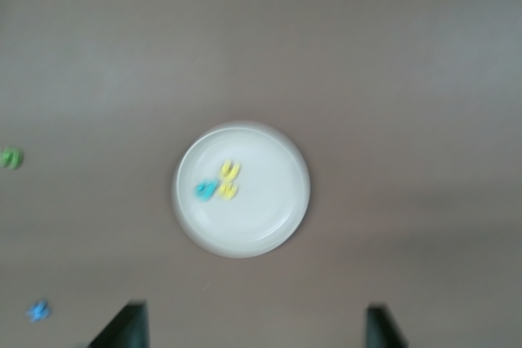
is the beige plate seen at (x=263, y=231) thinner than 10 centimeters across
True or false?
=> false
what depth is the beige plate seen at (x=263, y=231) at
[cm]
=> 58.2 centimeters
